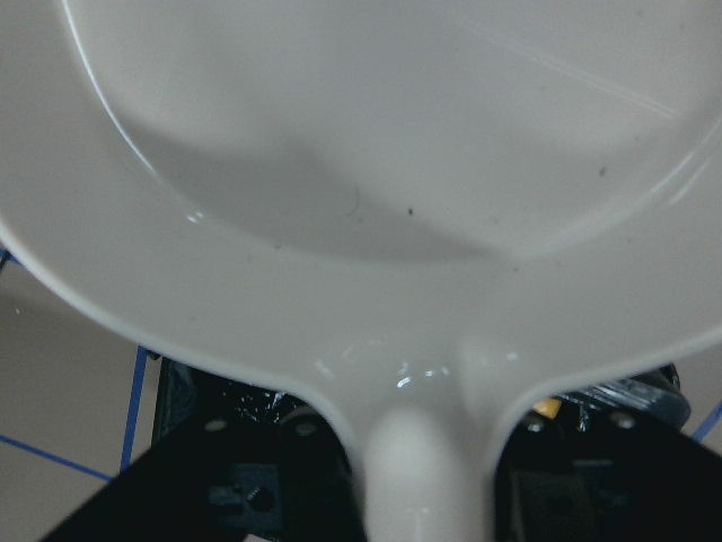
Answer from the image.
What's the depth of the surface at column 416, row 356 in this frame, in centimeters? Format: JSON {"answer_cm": 13.5}
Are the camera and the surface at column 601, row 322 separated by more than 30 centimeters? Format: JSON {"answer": false}
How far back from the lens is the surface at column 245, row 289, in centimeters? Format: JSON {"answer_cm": 15.3}
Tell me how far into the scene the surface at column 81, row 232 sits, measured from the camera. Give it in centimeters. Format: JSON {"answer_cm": 13.8}
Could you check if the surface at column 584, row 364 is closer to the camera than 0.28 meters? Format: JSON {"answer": true}
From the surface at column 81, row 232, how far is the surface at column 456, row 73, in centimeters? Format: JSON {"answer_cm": 11.4}
